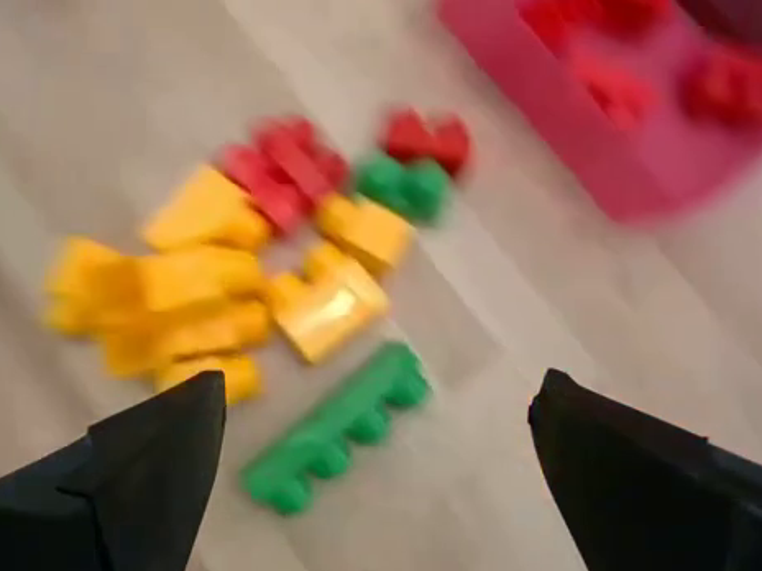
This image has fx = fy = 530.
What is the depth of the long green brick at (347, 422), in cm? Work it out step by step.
Physical size ≈ 13.1 cm
Edge pixels: (257, 503), (418, 360)
Apparent size = √((418 − 257)² + (503 − 360)²) = 215 px
Distance from the camera = focal length × physical size ÷ apparent size = 530 × 13.1 ÷ 215 = 32.3 cm
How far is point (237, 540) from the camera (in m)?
0.327
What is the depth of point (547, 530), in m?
0.339
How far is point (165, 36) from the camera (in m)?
0.388
